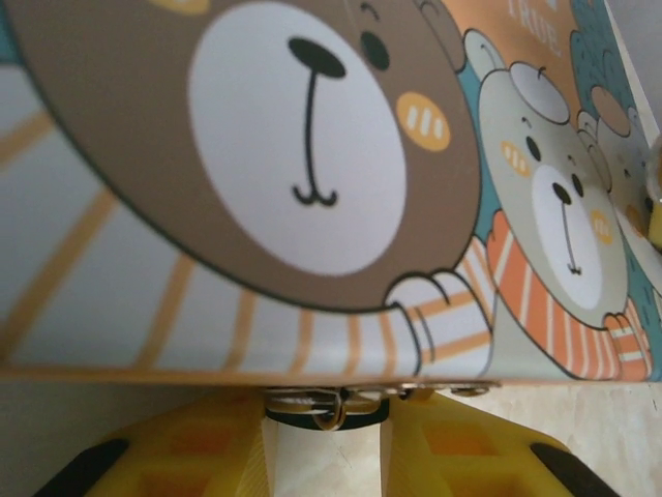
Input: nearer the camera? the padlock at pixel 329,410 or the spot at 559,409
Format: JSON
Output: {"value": "padlock at pixel 329,410"}
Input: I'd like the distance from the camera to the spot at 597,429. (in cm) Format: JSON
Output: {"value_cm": 19.9}
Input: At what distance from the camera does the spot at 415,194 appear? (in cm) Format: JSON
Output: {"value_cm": 4.6}
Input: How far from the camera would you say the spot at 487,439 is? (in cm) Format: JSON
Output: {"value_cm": 6.7}
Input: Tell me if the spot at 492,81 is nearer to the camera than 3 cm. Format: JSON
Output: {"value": false}
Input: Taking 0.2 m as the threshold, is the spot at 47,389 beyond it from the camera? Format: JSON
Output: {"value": false}
